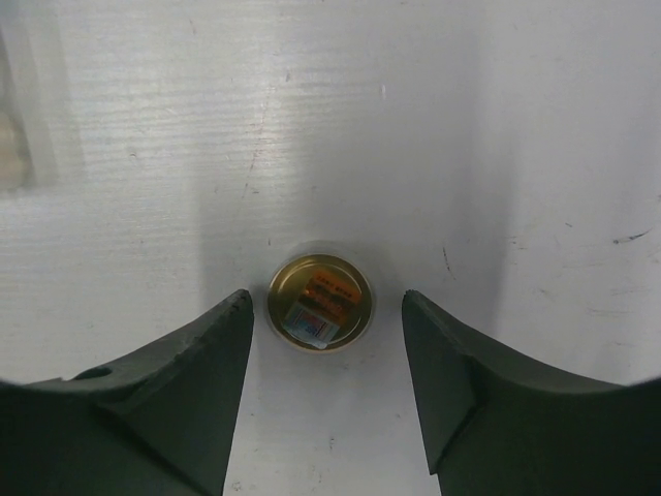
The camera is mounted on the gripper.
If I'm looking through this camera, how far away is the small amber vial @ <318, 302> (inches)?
5.4 inches
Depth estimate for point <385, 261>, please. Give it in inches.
5.9 inches
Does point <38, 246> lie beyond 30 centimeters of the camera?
no
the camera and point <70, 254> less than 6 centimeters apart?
no
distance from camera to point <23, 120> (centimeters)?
13.6 centimeters
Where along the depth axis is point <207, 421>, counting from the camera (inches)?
3.7 inches
